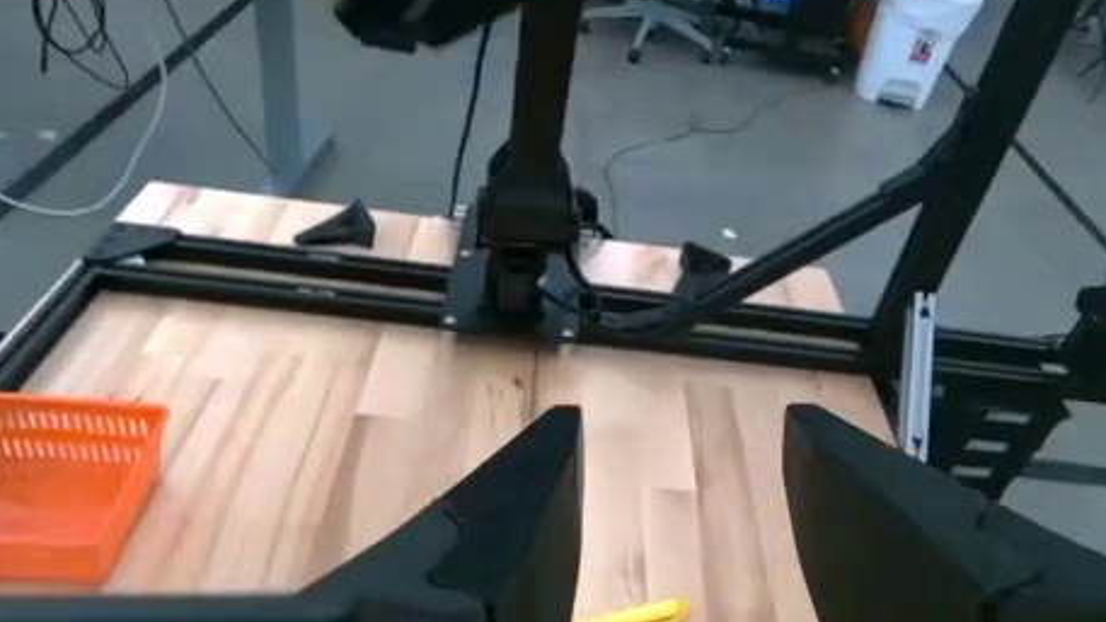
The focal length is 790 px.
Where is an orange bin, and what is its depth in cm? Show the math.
Location: (8, 487)
Edges: (8, 581), (14, 392)
Span in pixels = sqrt((14 - 8)**2 + (581 - 392)**2) = 189 px
Real span ~ 12.5 cm
Depth = focal length * real span / span in pixels = 790 * 12.5 / 189 = 52.2 cm
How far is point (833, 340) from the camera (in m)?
0.81
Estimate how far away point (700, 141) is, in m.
3.34
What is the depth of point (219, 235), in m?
0.78
